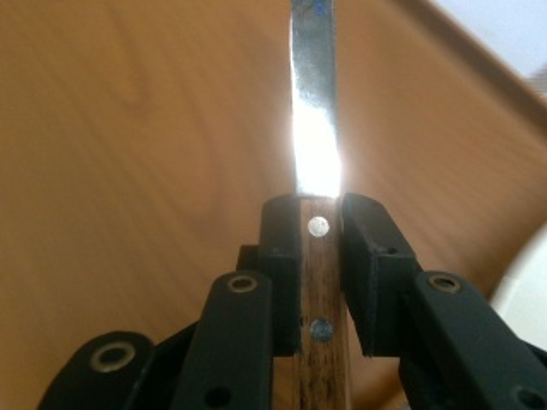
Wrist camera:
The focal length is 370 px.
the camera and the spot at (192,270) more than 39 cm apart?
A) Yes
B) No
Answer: B) No
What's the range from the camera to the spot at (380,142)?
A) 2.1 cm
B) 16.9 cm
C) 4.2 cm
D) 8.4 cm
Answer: B) 16.9 cm
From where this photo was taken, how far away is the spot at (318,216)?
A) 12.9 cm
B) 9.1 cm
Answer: B) 9.1 cm
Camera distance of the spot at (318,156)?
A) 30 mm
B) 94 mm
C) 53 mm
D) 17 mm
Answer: B) 94 mm
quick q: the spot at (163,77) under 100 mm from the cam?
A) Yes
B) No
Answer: B) No
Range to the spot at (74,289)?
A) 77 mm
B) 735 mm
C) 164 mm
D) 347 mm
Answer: C) 164 mm
